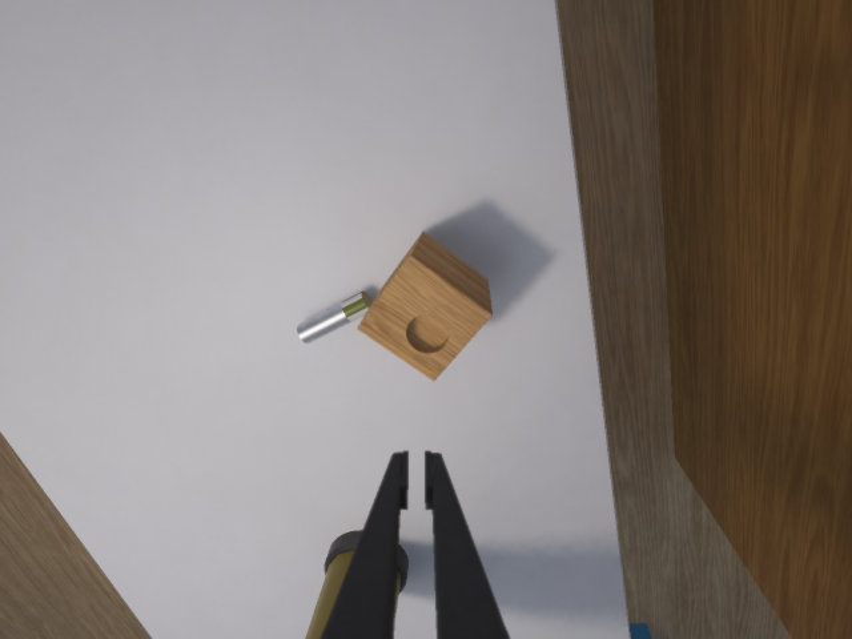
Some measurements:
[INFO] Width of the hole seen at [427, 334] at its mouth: 2.8 centimeters
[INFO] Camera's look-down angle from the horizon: 67°
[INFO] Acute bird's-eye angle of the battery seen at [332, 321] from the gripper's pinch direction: 30°
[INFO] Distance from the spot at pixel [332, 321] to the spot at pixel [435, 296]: 11.3 centimeters
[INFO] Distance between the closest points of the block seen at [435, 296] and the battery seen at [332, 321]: 0.8 centimeters
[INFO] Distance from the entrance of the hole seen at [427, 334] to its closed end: 0.8 centimeters
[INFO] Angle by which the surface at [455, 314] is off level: 0°
